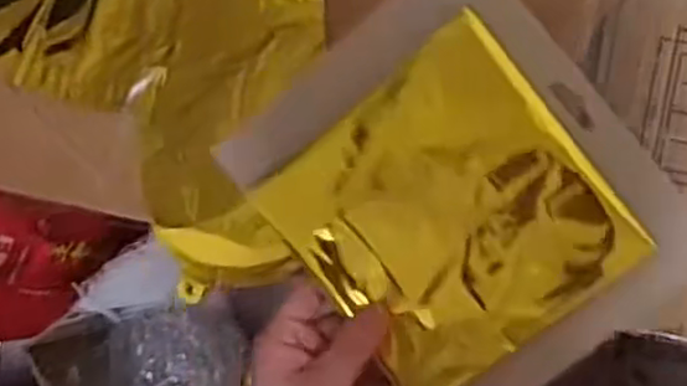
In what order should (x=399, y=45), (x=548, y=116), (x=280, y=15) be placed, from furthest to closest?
(x=280, y=15), (x=399, y=45), (x=548, y=116)

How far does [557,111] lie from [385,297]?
0.124m

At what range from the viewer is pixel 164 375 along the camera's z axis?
1057mm

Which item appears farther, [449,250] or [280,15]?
[280,15]

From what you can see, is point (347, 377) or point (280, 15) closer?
point (347, 377)

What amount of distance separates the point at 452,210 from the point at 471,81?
0.063 m

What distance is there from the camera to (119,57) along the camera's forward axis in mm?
493

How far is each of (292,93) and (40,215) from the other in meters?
0.762

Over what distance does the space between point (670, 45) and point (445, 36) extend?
128mm

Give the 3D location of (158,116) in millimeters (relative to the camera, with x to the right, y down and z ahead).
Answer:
(-106, -44, 485)

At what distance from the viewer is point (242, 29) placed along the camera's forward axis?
47.1cm

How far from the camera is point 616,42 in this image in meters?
0.433

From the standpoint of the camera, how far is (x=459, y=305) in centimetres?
39.6

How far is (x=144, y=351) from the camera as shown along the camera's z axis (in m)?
1.049

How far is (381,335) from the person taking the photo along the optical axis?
0.410 meters

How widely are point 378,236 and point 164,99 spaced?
162 mm

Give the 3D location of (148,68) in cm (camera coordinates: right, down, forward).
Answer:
(-11.2, -7.1, 48.8)

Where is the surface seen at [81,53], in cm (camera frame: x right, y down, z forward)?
(-15.4, -8.1, 49.9)

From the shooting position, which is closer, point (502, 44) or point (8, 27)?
point (502, 44)

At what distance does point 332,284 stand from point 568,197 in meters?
0.124

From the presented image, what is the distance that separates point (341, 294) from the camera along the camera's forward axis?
0.413 m

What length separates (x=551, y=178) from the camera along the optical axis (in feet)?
1.253

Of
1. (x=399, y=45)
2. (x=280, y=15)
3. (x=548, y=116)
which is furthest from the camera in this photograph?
(x=280, y=15)
